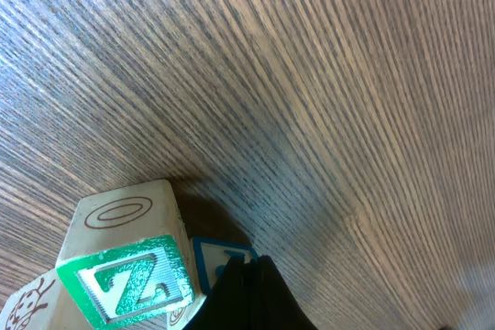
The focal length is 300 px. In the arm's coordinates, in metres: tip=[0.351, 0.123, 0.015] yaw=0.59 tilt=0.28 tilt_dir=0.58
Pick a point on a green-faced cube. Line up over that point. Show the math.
Green-faced cube: pixel (123, 271)
Where the gripper would land: (231, 219)
Offset right in the picture ~ -0.035 m
Offset up in the picture ~ 0.012 m, ignoring height (the point only appears below the landing spot because of the viewpoint)
Picture right, in the arm's axes = (cos(yaw), sin(yaw)) = (cos(0.59), sin(0.59)) = (0.831, 0.556)
Picture up, in the arm's axes = (-sin(yaw), cos(yaw)) = (-0.556, 0.831)
Move = offset right * picture right + offset up * picture up = -0.035 * (0.831, 0.556) + 0.012 * (-0.556, 0.831) = (-0.036, -0.009) m
New position = tip + move = (0.351, 0.123) + (-0.036, -0.009) = (0.315, 0.114) m
Length of the move = sqrt((-0.036)**2 + (-0.009)**2) = 0.037 m
Lined up to begin with (within 0.02 m)? 0.037 >= 0.02, so no
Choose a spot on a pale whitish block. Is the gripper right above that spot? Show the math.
Pale whitish block: pixel (39, 308)
Where the gripper would land: (231, 219)
Offset right in the picture ~ -0.065 m
Offset up in the picture ~ -0.009 m
Picture right, in the arm's axes = (cos(yaw), sin(yaw)) = (cos(0.59), sin(0.59)) = (0.831, 0.556)
Picture up, in the arm's axes = (-sin(yaw), cos(yaw)) = (-0.556, 0.831)
Move = offset right * picture right + offset up * picture up = -0.065 * (0.831, 0.556) + (-0.009) * (-0.556, 0.831) = (-0.049, -0.044) m
New position = tip + move = (0.351, 0.123) + (-0.049, -0.044) = (0.302, 0.079) m
Length of the move = sqrt((-0.049)**2 + (-0.044)**2) = 0.066 m
Lined up (within 0.02 m)? 0.066 >= 0.02, so no
